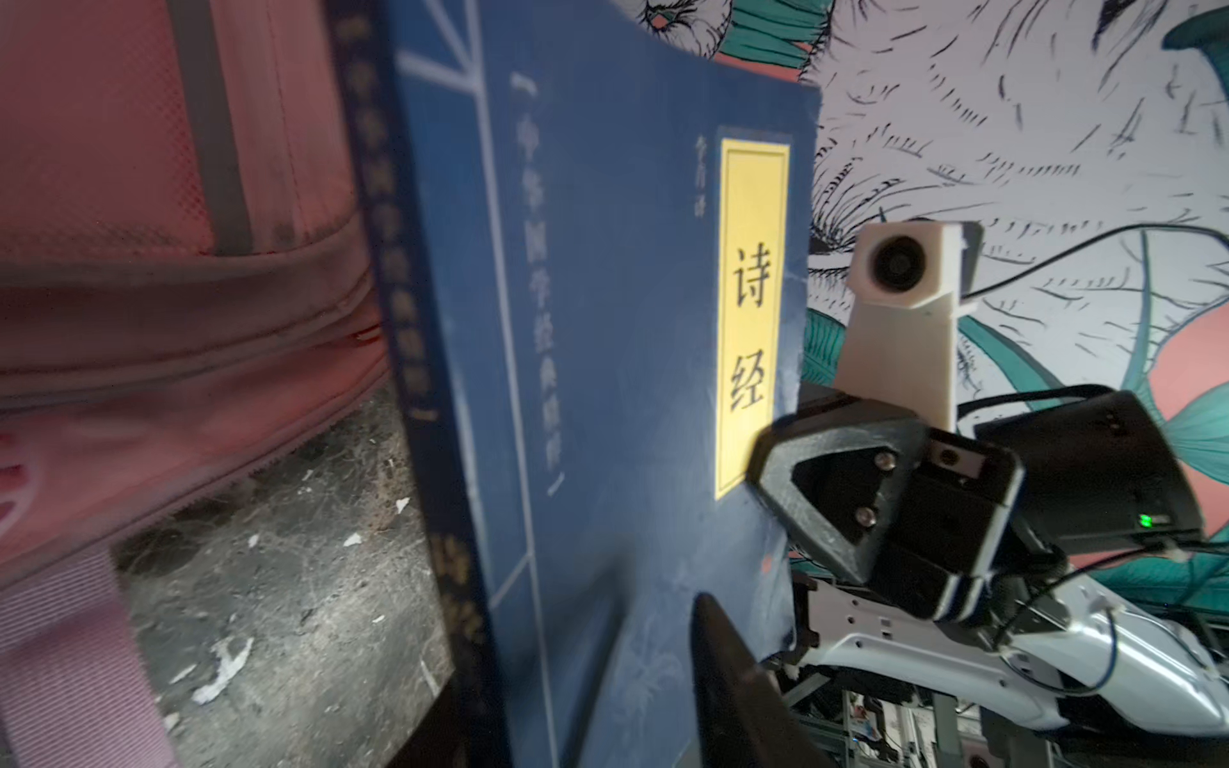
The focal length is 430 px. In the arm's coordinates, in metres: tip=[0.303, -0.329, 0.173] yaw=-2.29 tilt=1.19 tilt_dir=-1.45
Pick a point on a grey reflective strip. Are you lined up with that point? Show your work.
Grey reflective strip: pixel (198, 54)
Where the gripper would land if it went straight down: (251, 573)
Gap right in the image ≈ -0.068 m
Gap up in the image ≈ 0.137 m
Image right, in the arm's axes = (cos(yaw), sin(yaw)) = (cos(-2.29), sin(-2.29)) = (-0.659, -0.752)
Image up, in the arm's axes = (-sin(yaw), cos(yaw)) = (0.752, -0.659)
Move = gap right · image right + gap up · image up = -0.068 · (-0.659, -0.752) + 0.137 · (0.752, -0.659) = (0.148, -0.039) m
Target = tip + move = (0.303, -0.329) + (0.148, -0.039) = (0.451, -0.368) m
Distance to move = √(0.148² + (-0.039)²) = 0.153 m
Lined up (within 0.02 m)? 0.153 ≥ 0.02, so no
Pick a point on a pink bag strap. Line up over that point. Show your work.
Pink bag strap: pixel (91, 681)
Where the gripper would land if it went straight down: (251, 573)
Gap right in the image ≈ -0.040 m
Gap up in the image ≈ -0.022 m
Image right, in the arm's axes = (cos(yaw), sin(yaw)) = (cos(-2.29), sin(-2.29)) = (-0.659, -0.752)
Image up, in the arm's axes = (-sin(yaw), cos(yaw)) = (0.752, -0.659)
Move = gap right · image right + gap up · image up = -0.040 · (-0.659, -0.752) + (-0.022) · (0.752, -0.659) = (0.010, 0.045) m
Target = tip + move = (0.303, -0.329) + (0.010, 0.045) = (0.313, -0.284) m
Distance to move = √(0.010² + 0.045²) = 0.046 m
Lined up to begin with (within 0.02 m)? 0.046 ≥ 0.02, so no
